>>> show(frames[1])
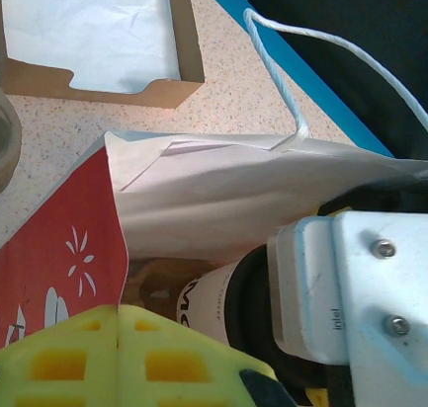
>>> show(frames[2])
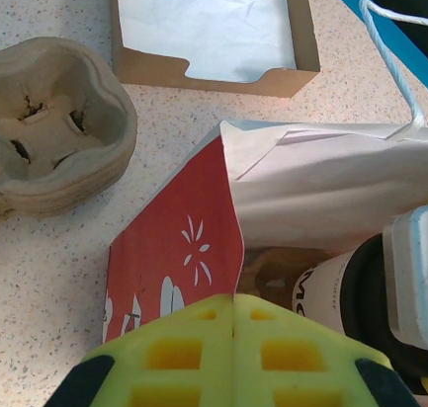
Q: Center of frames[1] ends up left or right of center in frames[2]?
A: right
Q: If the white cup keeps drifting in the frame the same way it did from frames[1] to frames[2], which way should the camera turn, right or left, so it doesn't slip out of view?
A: right
